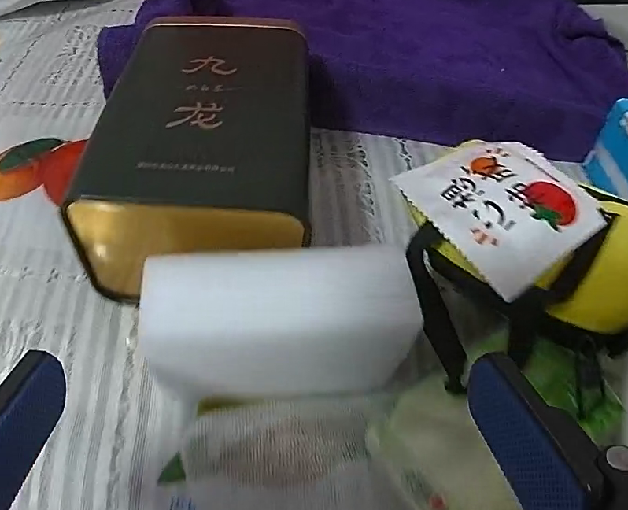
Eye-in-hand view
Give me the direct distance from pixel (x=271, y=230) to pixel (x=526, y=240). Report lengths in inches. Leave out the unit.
3.4
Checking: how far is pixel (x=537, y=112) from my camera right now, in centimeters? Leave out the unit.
24.2
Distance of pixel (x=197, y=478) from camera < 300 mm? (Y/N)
Y
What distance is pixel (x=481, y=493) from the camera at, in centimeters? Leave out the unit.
12.2
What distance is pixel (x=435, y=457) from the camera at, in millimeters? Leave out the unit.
129
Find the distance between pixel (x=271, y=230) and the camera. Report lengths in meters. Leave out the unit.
0.144
